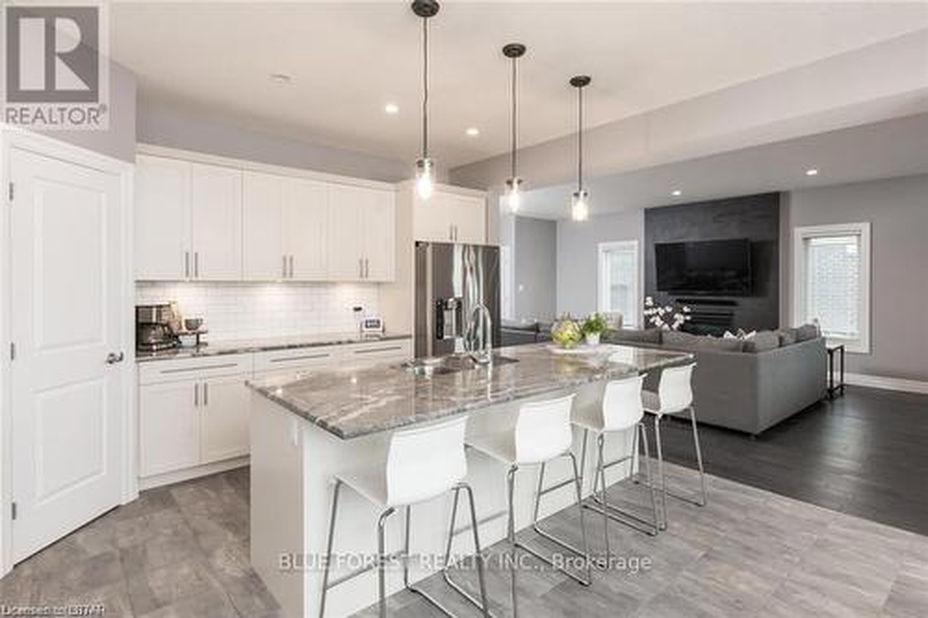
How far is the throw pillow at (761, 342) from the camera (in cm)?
469.5
